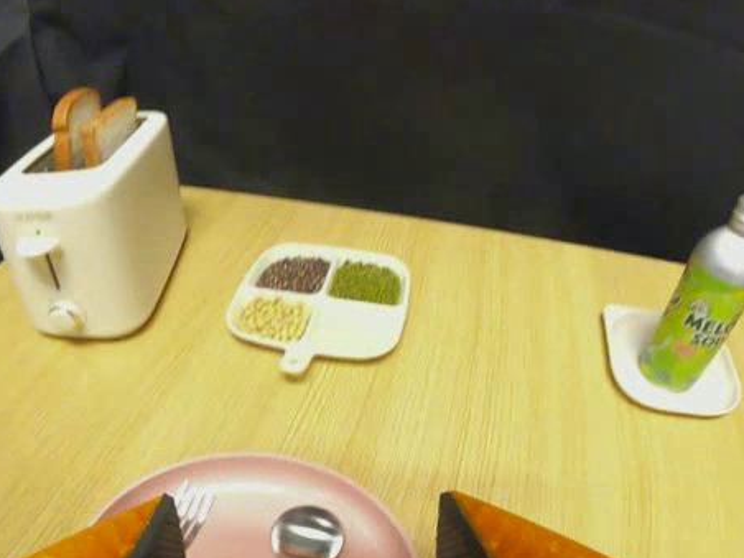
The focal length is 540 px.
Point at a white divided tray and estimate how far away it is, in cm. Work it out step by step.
Location: (351, 333)
Endpoints: (227, 309), (407, 309)
Size in the image = 407 - 227 = 180 px
Physical size ≈ 16.6 cm
Distance from the camera = focal length · physical size / size in the image = 540 · 16.6 / 180 = 49.8 cm
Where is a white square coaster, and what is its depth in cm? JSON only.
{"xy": [636, 344], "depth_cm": 45.4}
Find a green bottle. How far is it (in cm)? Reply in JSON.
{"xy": [705, 295], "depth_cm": 34.2}
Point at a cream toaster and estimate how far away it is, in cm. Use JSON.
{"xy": [89, 239], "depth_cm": 39.3}
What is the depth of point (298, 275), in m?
0.540
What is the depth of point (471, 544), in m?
0.116
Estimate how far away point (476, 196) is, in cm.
72.6
